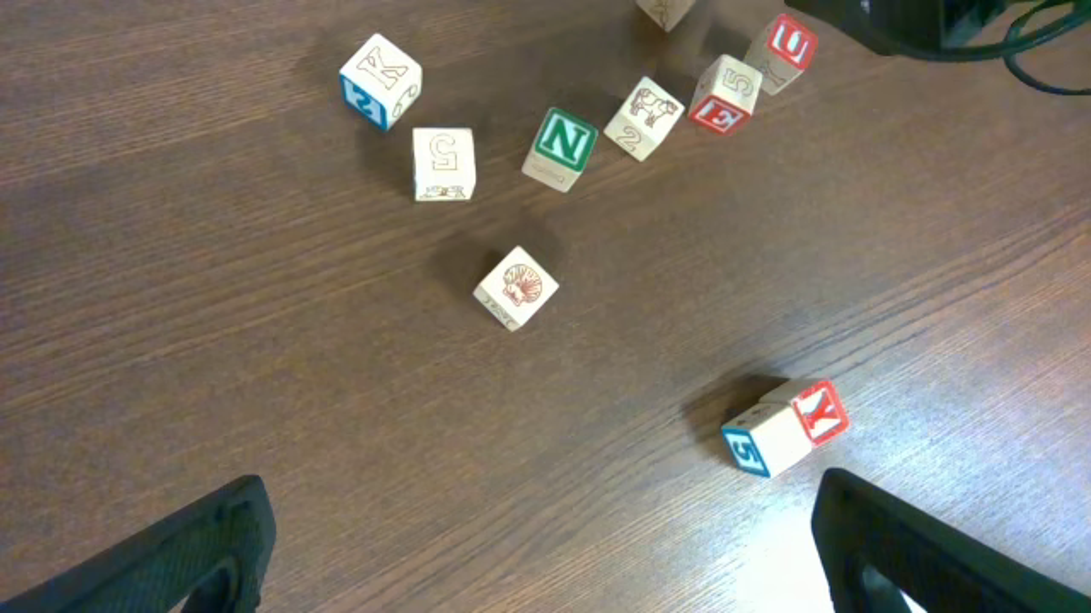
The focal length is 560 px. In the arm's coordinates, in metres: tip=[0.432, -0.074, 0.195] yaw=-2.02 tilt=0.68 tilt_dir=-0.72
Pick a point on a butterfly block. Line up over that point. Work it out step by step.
Butterfly block: at (517, 288)
Going straight down, the gripper lands at: (460, 443)
Offset right in the image ≈ 0.023 m
Offset up in the image ≈ 0.078 m
Image right, in the arm's axes = (cos(yaw), sin(yaw)) = (cos(-2.02), sin(-2.02)) = (-0.434, -0.901)
Image up, in the arm's axes = (-sin(yaw), cos(yaw)) = (0.901, -0.434)
Move = offset right * image right + offset up * image up = 0.023 * (-0.434, -0.901) + 0.078 * (0.901, -0.434) = (0.060, -0.055) m
Target = tip + move = (0.432, -0.074) + (0.060, -0.055) = (0.492, -0.129) m
Distance to move = sqrt(0.060^2 + (-0.055)^2) = 0.081 m
Lined up to begin with (within 0.02 m)? 0.081 >= 0.02, so no
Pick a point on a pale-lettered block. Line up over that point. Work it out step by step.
Pale-lettered block: at (380, 70)
Going straight down, the gripper lands at: (460, 443)
Offset right in the image ≈ -0.051 m
Offset up in the image ≈ 0.187 m
Image right, in the arm's axes = (cos(yaw), sin(yaw)) = (cos(-2.02), sin(-2.02)) = (-0.434, -0.901)
Image up, in the arm's axes = (-sin(yaw), cos(yaw)) = (0.901, -0.434)
Move = offset right * image right + offset up * image up = -0.051 * (-0.434, -0.901) + 0.187 * (0.901, -0.434) = (0.191, -0.035) m
Target = tip + move = (0.432, -0.074) + (0.191, -0.035) = (0.623, -0.109) m
Distance to move = sqrt(0.191^2 + (-0.035)^2) = 0.194 m
Lined up to begin with (within 0.02 m)? 0.194 >= 0.02, so no
